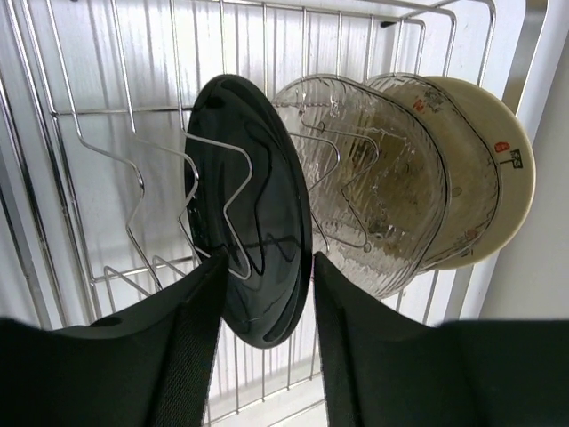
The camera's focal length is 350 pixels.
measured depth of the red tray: not in this picture
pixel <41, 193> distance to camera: 9 in
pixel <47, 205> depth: 9 in
